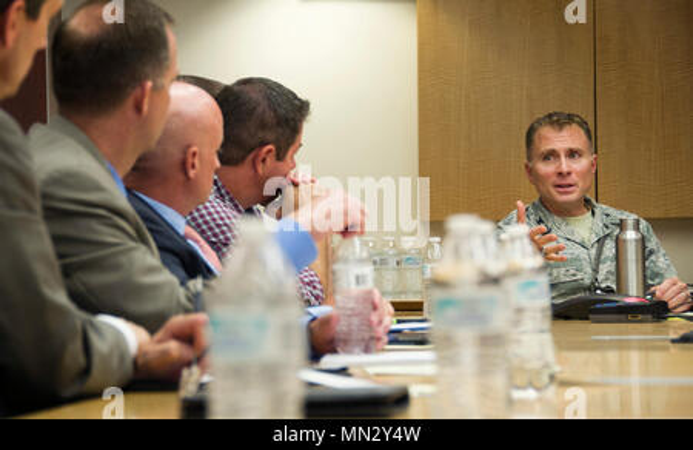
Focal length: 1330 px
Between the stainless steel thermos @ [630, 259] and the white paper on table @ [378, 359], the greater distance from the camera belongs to the stainless steel thermos.
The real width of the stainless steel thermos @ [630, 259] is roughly 0.09 m.
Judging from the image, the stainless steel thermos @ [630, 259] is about 0.23 m long.
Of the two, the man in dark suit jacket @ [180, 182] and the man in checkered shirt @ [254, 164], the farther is the man in checkered shirt.
